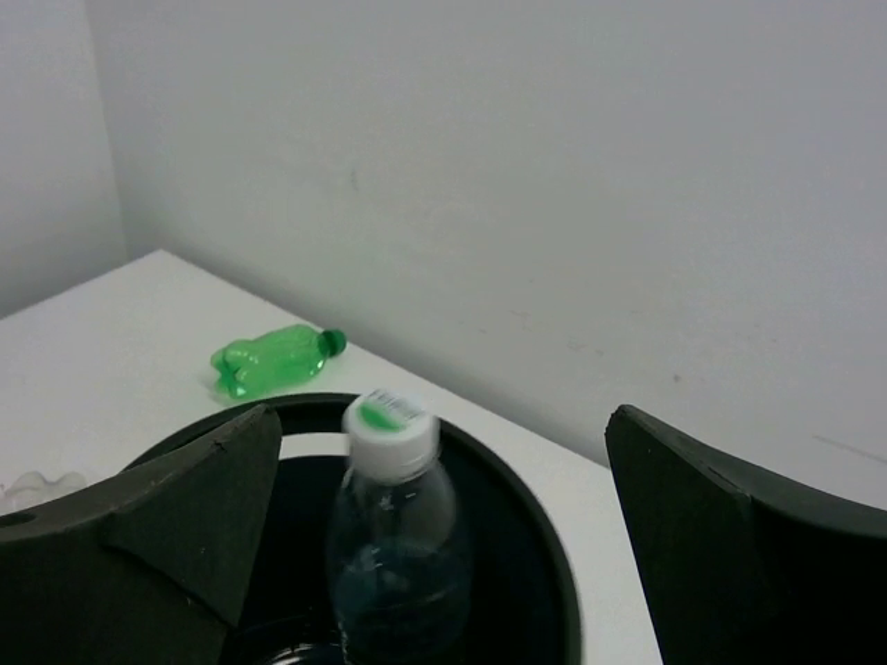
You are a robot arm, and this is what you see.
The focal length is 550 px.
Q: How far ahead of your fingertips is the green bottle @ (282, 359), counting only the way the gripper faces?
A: It's 0.265 metres.
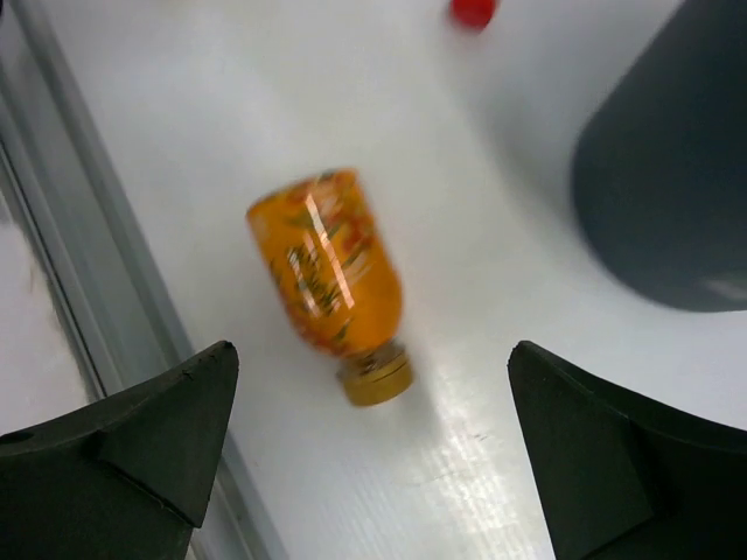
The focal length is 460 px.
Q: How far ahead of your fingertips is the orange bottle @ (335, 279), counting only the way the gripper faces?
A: It's 0.061 metres.
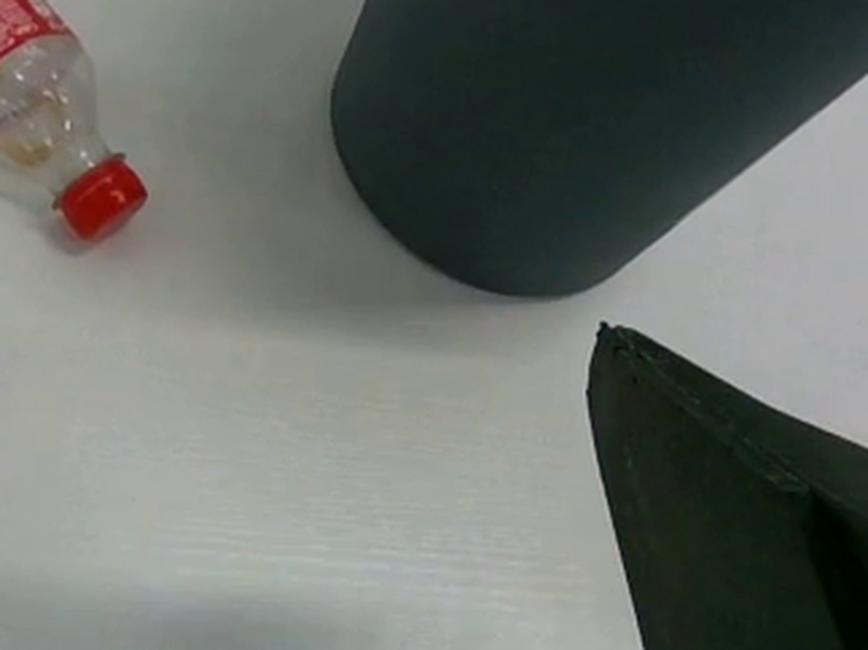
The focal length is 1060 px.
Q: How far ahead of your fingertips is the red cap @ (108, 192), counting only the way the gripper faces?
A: It's 0.164 metres.
